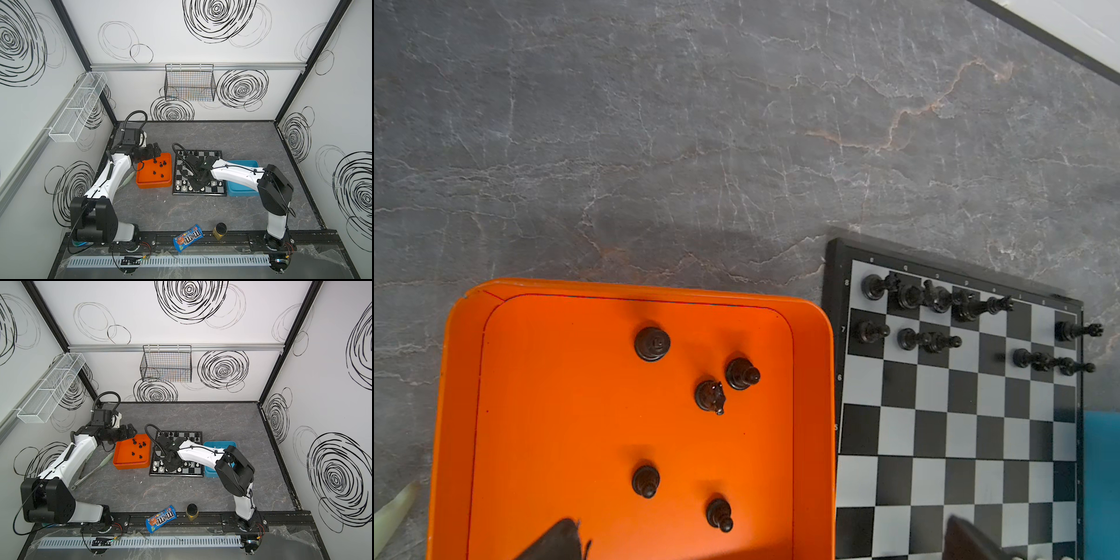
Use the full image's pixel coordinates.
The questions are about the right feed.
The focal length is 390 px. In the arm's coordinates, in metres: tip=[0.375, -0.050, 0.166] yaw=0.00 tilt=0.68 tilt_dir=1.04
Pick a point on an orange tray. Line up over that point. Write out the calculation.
Orange tray: pixel (548, 411)
Spot straight below the gripper: (664, 431)
Offset right in the picture: about -0.064 m
Offset up in the picture: about 0.014 m
Picture right, in the arm's axes = (cos(yaw), sin(yaw)) = (cos(0.00), sin(0.00)) = (1.000, 0.000)
Picture up, in the arm's axes = (-sin(yaw), cos(yaw)) = (0.000, 1.000)
Move = offset right * picture right + offset up * picture up = -0.064 * (1.000, 0.000) + 0.014 * (0.000, 1.000) = (-0.064, 0.014) m
Target = tip + move = (0.375, -0.050) + (-0.064, 0.014) = (0.311, -0.036) m
Distance to move = sqrt((-0.064)^2 + 0.014^2) = 0.066 m
Lined up to begin with (within 0.02 m)? 0.066 >= 0.02, so no
